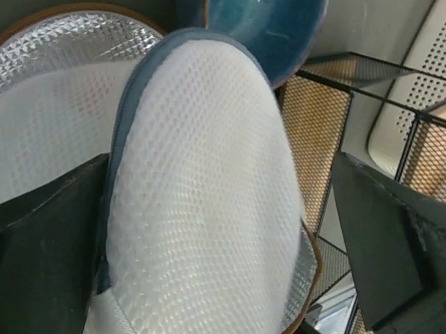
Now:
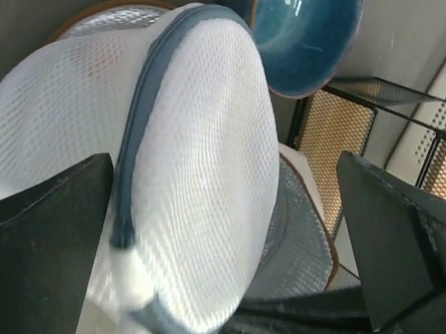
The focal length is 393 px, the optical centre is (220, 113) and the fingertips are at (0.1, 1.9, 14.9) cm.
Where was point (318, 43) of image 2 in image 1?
[285, 28]
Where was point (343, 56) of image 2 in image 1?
[312, 40]
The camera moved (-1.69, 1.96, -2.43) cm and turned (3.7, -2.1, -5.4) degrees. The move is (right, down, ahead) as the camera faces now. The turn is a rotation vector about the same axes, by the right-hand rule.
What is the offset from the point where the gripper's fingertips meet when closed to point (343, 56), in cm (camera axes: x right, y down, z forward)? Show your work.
In image 1: (312, 40)
Lens distortion: small
Corrected for the turn = (312, 40) rotated by (-3.7, 2.1, 5.4) degrees = (332, 75)
Parallax in y = 75 - 56 = 19 px
Pixels from centre = 75 - 113 = -38 px
Depth = (focal length * move down - pixels from centre * move ahead) / parallax = (393 * 1.96 - (-38) * (-2.43)) / 19 = (770.28 - 92.34) / 19 = 677.94 / 19 = 35.7 cm
Right of the camera = (x - centre x) * depth / focal length = (343 - 220) * 35.7 / 393 = 11.2 cm
Down from the camera = (y - centre y) * depth / focal length = (56 - 113) * 35.7 / 393 = -5.2 cm
Offset = (right, down, depth) - fingertips = (11.2, -5.2, 35.7) - (0.1, 1.9, 14.9) = (11.1, -7.1, 20.8) cm
If I closed now, would that point be between the fingertips? no
